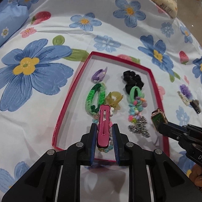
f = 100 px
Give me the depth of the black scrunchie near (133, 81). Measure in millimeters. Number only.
238
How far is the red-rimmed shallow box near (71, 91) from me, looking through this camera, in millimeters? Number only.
181
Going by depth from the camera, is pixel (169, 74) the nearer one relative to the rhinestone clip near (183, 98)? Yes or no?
No.
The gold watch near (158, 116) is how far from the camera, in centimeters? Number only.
13.7
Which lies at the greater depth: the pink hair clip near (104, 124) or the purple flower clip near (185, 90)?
purple flower clip
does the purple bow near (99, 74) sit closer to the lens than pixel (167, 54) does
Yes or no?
Yes.
